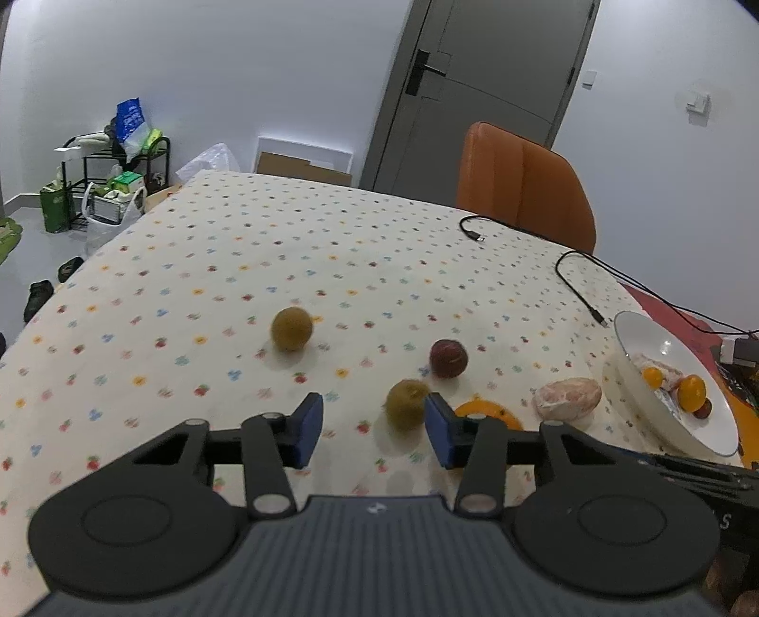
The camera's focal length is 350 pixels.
Would a coin placed midway between the dark red fruit at (449, 359) and the brownish-yellow round fruit at (291, 326) be on the right of the brownish-yellow round fruit at (291, 326) in the photo?
a. no
b. yes
=> b.
Which way do you tap the orange at (654, 378), left or right in this view, to close the gap between it and the brownish-yellow round fruit at (291, 326)?
a. left
b. right
=> a.
Starting at the middle of the photo, does the path to the orange at (654, 378) head towards or away from the left border?
a. towards
b. away from
=> b.
